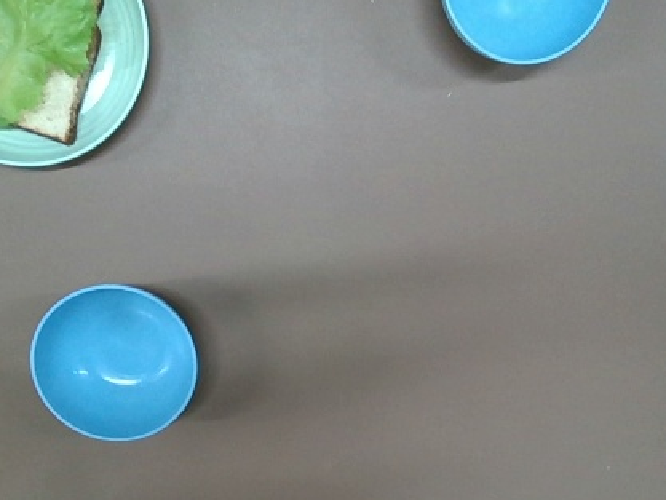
blue bowl position in the image = (114, 361)
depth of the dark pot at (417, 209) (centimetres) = no dark pot in this image
